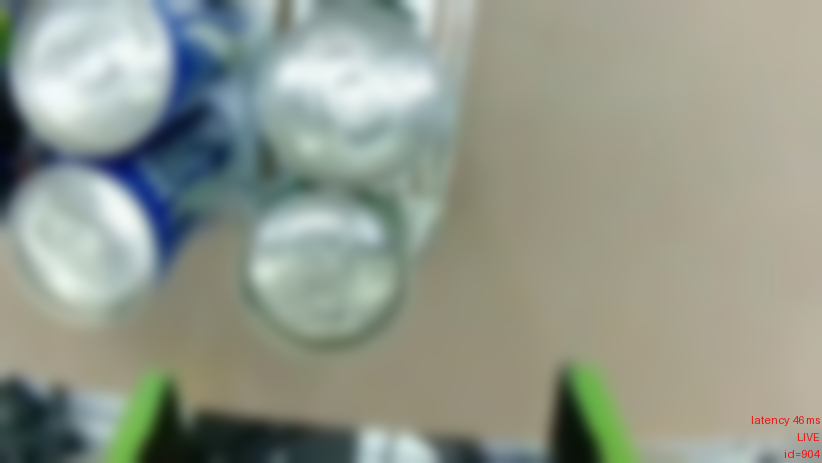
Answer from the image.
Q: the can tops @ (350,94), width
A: Approx. 2.0 inches
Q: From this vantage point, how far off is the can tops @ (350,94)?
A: Approx. 7.2 inches
